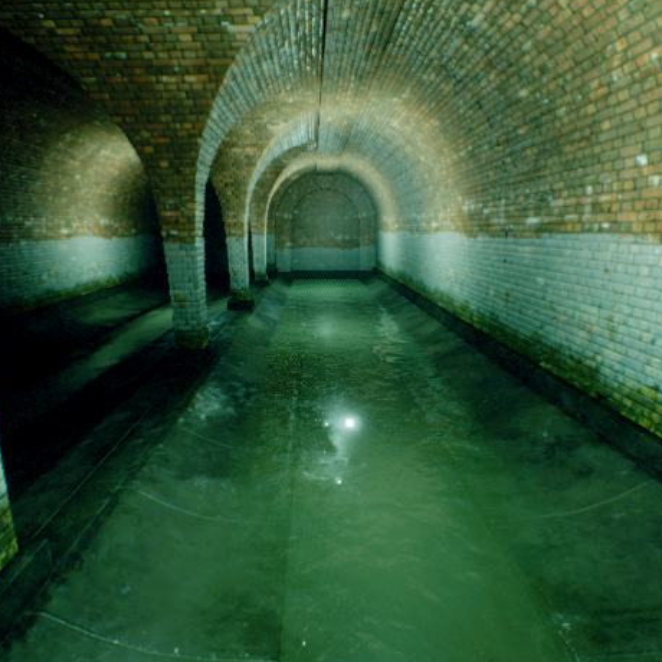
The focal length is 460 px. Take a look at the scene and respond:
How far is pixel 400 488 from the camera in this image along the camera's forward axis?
4.44 metres

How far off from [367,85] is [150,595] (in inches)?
309

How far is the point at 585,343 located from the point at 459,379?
222 centimetres

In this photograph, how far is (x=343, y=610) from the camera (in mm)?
2971

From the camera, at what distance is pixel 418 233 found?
12717mm

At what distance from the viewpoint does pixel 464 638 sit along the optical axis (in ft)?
9.13

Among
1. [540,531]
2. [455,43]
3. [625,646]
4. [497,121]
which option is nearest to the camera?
[625,646]

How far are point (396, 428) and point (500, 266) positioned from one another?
317 centimetres

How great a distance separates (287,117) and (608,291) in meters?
7.41

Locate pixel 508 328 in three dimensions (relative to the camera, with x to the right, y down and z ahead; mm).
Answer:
(2621, -12, 6964)

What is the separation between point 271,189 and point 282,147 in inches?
156

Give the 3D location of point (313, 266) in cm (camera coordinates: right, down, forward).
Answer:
(-90, -295, 2182)

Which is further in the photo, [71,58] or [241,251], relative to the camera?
[241,251]

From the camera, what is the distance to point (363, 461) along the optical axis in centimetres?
498

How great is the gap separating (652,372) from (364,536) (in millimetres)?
2825

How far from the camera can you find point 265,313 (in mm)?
12164

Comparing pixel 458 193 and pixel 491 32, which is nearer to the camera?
pixel 491 32

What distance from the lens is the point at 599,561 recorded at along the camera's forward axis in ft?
10.6

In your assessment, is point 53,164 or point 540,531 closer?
point 540,531

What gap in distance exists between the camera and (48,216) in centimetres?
1145

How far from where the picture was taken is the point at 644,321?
4.16m

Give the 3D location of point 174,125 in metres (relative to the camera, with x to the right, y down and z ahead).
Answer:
(-2.02, -2.62, 5.99)

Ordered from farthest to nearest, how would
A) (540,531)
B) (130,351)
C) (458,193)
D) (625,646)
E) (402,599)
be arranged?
(130,351) > (458,193) > (540,531) > (402,599) > (625,646)
